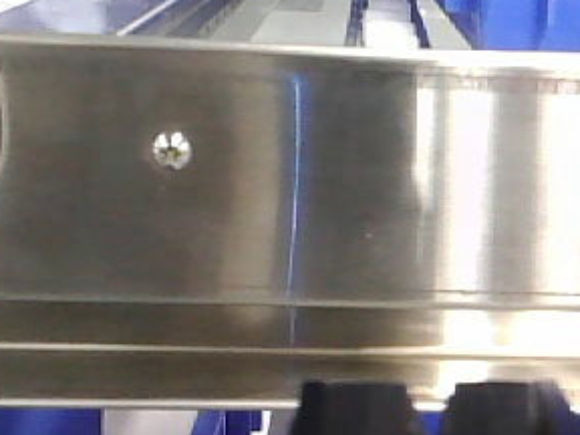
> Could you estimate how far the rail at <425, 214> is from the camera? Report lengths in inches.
10.0 in
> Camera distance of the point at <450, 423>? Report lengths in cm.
10.4 cm
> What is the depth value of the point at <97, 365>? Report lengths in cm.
27.8 cm
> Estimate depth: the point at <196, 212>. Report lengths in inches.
10.1 in
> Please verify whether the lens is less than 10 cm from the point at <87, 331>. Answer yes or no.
no
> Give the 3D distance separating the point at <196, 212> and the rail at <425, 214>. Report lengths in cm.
5.8 cm
